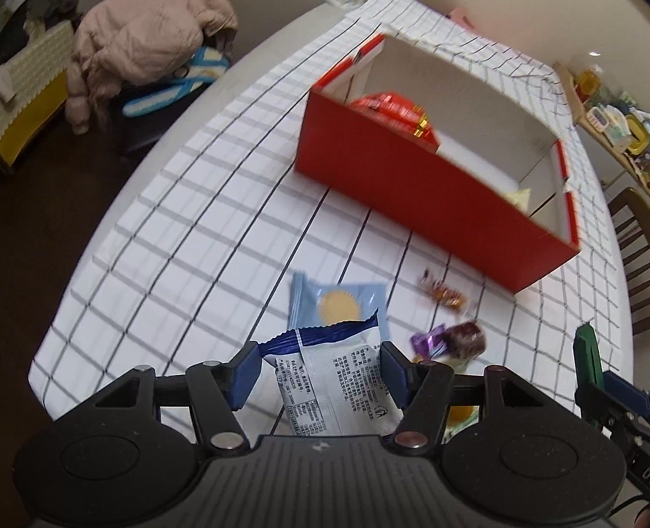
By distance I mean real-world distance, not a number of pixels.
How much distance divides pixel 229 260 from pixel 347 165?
0.138 m

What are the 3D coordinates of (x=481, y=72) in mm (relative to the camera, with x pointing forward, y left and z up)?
(601, -387, 476)

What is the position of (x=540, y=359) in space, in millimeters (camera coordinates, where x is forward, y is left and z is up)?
(283, -245, -106)

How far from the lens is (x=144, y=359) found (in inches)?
8.37

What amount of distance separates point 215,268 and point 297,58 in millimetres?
393

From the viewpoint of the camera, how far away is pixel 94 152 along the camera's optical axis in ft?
3.365

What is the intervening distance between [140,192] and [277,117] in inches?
7.39

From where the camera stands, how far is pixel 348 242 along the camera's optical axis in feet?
0.971

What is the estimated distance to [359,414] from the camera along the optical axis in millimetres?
142

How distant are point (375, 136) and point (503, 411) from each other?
0.733 feet

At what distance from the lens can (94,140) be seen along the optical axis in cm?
104.4

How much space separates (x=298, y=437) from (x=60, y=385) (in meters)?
0.259

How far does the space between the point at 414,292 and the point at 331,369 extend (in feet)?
0.544

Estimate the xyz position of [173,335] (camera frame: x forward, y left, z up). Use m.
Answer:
(0.226, 0.121, -0.057)

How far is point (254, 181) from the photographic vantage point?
1.006 feet

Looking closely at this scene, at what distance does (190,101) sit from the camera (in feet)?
2.523

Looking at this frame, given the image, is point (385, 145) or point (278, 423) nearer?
point (278, 423)

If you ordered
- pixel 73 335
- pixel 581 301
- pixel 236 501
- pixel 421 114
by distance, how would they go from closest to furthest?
1. pixel 236 501
2. pixel 73 335
3. pixel 421 114
4. pixel 581 301

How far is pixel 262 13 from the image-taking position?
36.57 inches

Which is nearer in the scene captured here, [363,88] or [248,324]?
[248,324]

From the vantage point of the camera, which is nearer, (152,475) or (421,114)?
(152,475)

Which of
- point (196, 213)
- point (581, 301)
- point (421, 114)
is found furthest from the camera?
point (581, 301)

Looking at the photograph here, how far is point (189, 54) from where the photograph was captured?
2.293 feet
